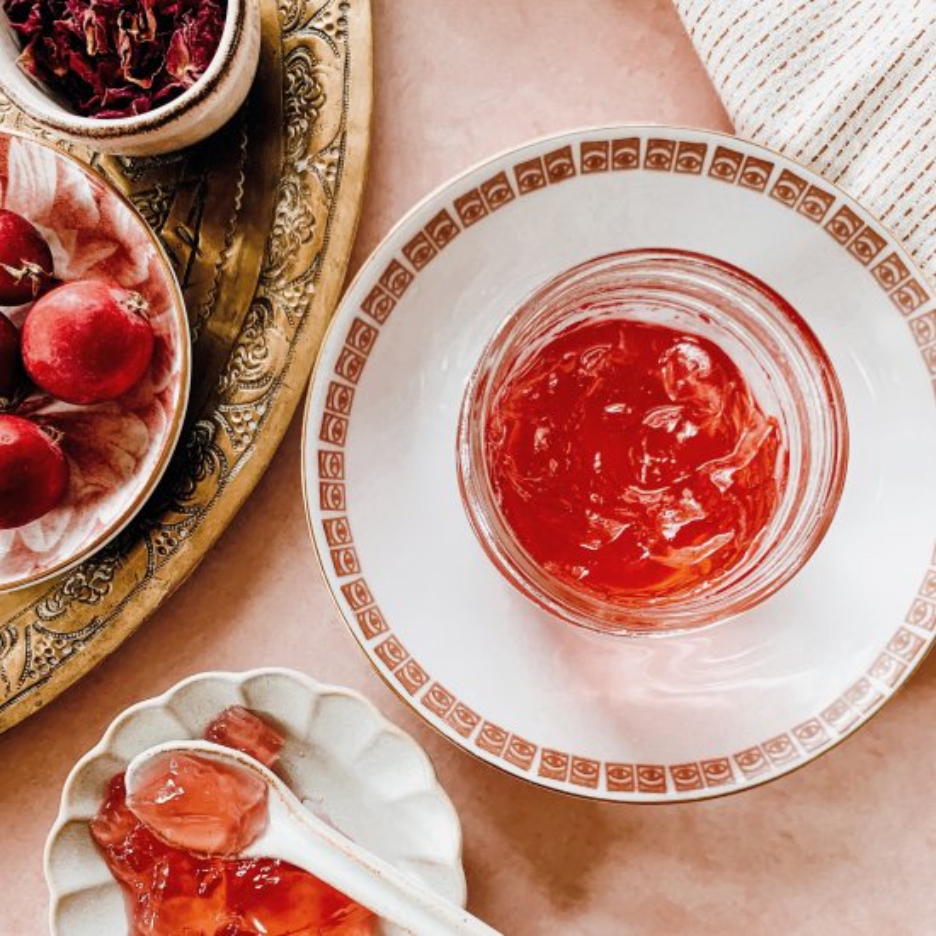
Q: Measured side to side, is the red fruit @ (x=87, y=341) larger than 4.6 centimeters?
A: no
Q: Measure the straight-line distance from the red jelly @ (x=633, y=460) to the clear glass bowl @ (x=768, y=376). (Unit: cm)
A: 3.6
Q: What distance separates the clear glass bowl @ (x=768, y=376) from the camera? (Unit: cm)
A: 38.0
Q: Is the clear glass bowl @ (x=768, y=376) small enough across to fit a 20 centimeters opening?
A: yes
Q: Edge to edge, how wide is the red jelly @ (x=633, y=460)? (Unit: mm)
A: 64
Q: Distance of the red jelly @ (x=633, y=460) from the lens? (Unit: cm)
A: 37.0
